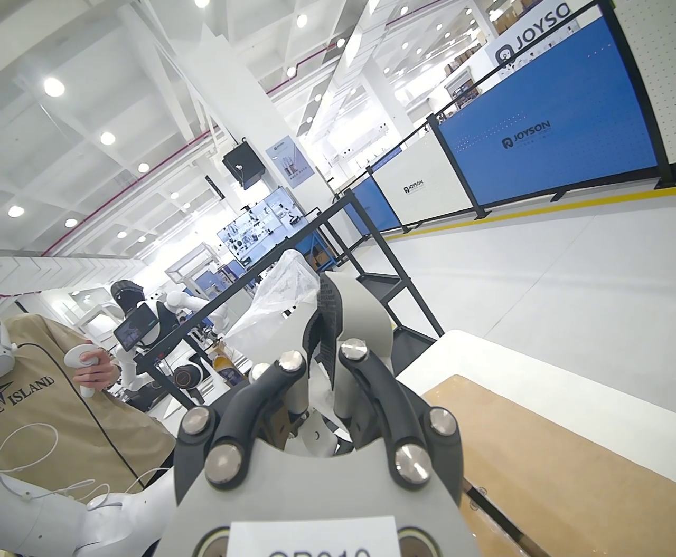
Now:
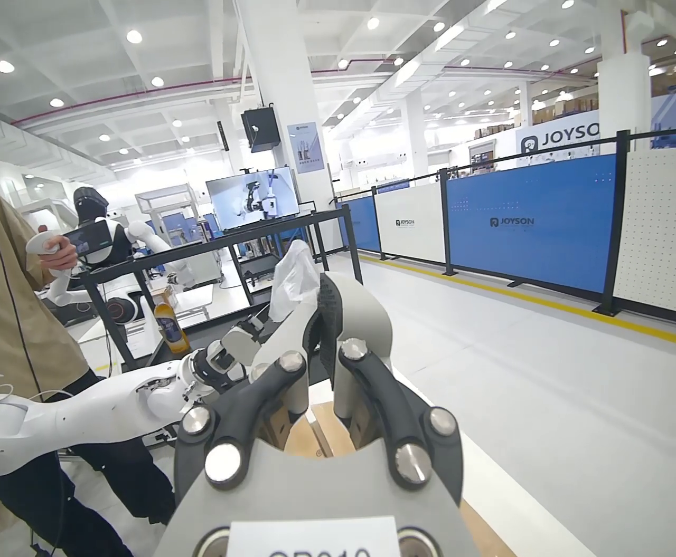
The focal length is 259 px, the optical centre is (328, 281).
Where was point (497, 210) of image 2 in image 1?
[505, 130]
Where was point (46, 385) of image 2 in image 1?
[142, 470]
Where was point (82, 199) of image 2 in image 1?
[120, 293]
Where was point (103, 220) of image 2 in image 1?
[143, 303]
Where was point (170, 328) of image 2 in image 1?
[232, 377]
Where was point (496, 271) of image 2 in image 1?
[532, 191]
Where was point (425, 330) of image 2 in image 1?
[482, 283]
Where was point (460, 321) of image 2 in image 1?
[515, 259]
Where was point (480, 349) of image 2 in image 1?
[550, 279]
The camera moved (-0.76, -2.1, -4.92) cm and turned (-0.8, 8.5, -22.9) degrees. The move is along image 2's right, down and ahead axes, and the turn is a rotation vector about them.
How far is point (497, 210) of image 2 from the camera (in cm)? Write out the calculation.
In image 1: (505, 130)
Lens distortion: too large to triangulate
Depth by eye: about 220.7 cm
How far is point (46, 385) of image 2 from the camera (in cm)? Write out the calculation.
In image 1: (142, 470)
Lens distortion: too large to triangulate
Depth by eye: about 64.1 cm
